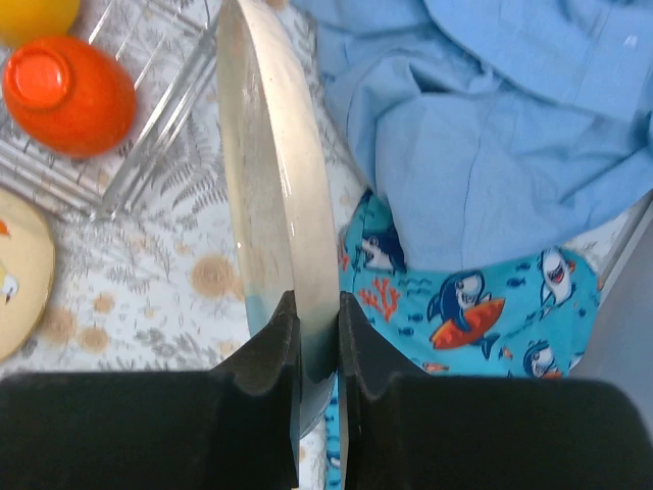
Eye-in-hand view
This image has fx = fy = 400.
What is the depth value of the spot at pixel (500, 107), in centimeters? 40.6 cm
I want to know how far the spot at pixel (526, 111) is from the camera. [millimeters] 409 mm
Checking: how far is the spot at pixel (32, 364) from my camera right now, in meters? 0.418 m
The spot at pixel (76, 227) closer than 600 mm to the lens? yes
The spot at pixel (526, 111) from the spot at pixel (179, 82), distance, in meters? 0.363 m
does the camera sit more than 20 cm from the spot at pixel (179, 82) yes
